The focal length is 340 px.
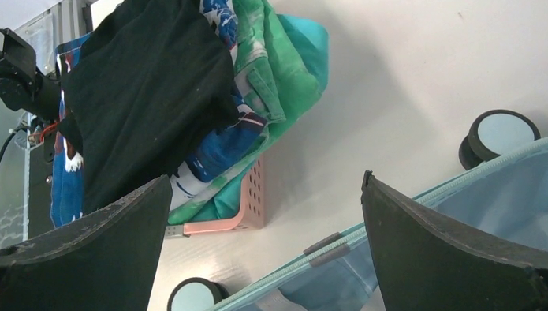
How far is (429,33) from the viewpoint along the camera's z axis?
0.421 metres

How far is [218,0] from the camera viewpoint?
347 mm

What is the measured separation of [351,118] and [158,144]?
249 millimetres

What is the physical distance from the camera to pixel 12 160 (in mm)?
579

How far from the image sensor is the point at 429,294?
3.51 inches

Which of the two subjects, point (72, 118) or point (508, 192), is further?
point (72, 118)

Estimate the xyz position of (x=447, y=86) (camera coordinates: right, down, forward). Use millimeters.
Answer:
(199, -79, 389)

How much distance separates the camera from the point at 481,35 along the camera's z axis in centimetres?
39.9

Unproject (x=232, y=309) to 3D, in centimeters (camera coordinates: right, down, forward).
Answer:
(-3.2, 11.8, 26.2)

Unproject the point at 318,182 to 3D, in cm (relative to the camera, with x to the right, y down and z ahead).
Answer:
(5.1, 3.1, 39.6)

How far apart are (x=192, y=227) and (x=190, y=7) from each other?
211 millimetres

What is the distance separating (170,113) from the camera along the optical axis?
0.260 m

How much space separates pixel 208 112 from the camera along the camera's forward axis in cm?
24.5

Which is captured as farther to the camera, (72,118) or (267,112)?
(72,118)

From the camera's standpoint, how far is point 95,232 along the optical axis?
8.7 centimetres

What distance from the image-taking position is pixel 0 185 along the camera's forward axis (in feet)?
1.850

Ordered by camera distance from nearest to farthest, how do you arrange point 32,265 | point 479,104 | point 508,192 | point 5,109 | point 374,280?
point 32,265 → point 508,192 → point 374,280 → point 479,104 → point 5,109

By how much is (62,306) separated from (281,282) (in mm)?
207

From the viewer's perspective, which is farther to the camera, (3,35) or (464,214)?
(3,35)

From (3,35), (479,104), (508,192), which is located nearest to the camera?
(508,192)

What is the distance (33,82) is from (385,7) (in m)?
0.522

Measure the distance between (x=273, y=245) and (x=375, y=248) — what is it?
0.872ft

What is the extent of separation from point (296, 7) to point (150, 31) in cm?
25.2
